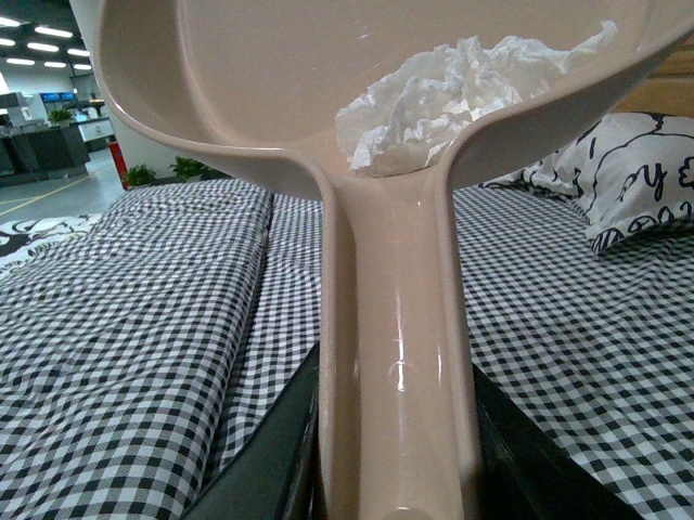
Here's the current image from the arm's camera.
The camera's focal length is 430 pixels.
Input: From where this photo was taken, how far away is the spot at pixel (294, 220), in cm? Answer in JSON.
Output: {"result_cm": 123.9}
Input: Does this frame include the checked bedsheet? Answer in JSON.
Output: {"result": true}
Input: Give a pixel on the trash, and its distance along the optical axis in cm. Answer in JSON.
Output: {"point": [434, 103], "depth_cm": 14.2}
Input: Where in the image do you see the beige dustpan, and how far from the camera (in cm)? Answer in JSON.
Output: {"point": [240, 76], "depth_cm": 19.8}
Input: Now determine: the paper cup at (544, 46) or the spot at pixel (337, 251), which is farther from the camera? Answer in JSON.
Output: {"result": null}
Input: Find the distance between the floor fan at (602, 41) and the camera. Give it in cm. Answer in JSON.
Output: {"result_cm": null}
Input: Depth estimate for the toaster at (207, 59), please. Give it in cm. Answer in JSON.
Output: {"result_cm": null}
